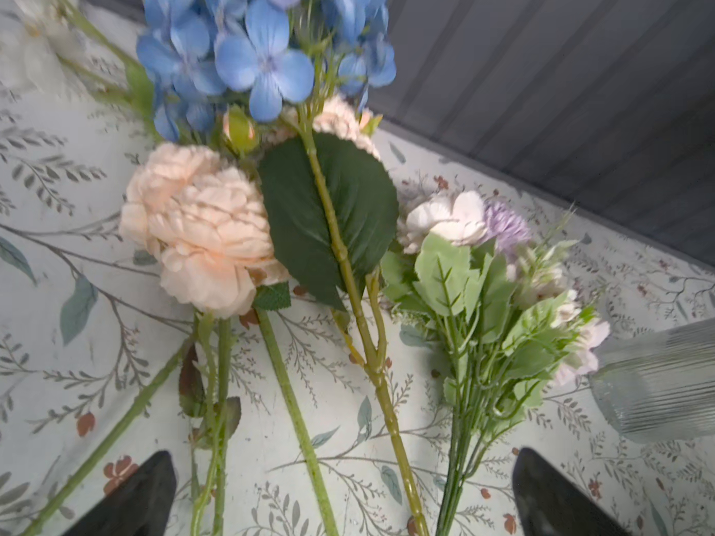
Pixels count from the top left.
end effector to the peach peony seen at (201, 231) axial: 8.6 cm.
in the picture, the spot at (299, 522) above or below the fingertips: Below.
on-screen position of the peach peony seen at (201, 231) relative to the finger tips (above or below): Above.
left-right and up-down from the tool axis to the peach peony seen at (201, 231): Left 6.4 cm / up 3.2 cm.
